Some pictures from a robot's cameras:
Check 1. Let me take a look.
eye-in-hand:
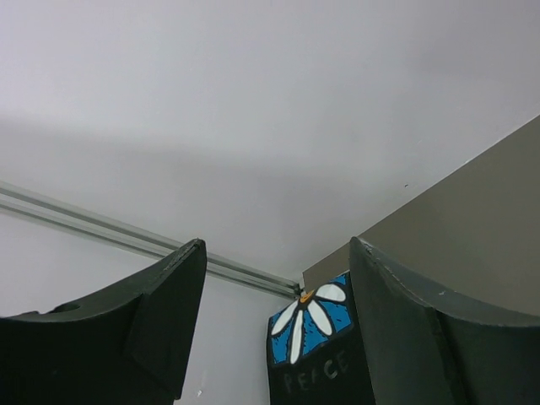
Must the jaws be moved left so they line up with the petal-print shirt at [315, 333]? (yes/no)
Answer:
no
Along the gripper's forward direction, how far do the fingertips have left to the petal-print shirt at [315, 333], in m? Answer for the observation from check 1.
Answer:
approx. 0.096 m
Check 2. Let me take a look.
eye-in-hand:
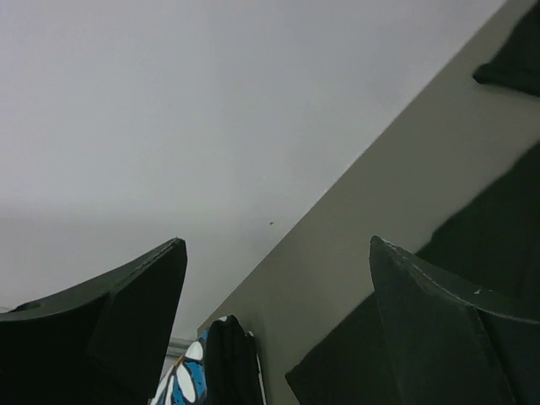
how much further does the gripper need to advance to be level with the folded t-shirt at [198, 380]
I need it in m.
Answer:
approx. 0.017 m
